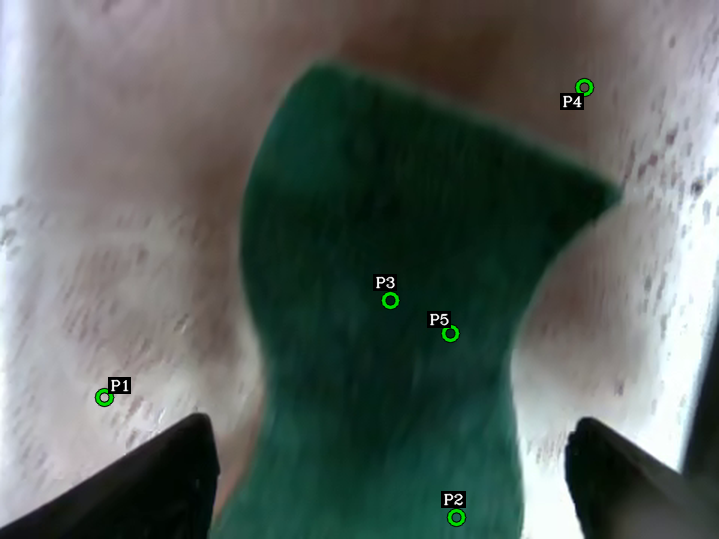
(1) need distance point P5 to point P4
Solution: 6.7 cm.
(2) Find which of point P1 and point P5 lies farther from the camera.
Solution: Point P1.
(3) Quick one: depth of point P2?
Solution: 10.4 cm.
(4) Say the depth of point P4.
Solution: 11.2 cm.
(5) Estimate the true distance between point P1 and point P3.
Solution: 7.6 cm.
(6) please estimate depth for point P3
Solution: 9.9 cm.
